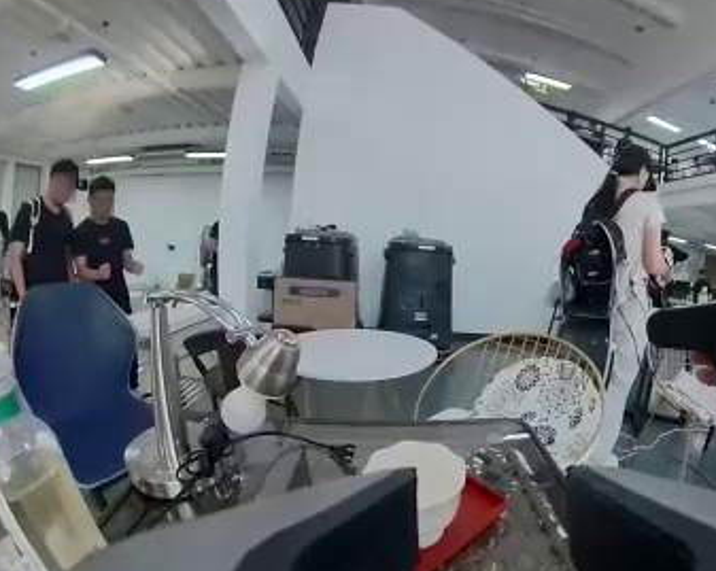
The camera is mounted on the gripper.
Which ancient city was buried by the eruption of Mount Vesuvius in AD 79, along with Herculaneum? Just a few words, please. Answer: Pompeii
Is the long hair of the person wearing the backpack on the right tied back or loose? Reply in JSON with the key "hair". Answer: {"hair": "tied back"}
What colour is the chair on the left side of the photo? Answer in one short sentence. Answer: The chair on the left is dark blue.
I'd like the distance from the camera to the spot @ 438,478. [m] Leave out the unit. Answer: 0.29
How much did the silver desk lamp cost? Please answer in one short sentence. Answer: I can't tell from the photo what the lamp cost.
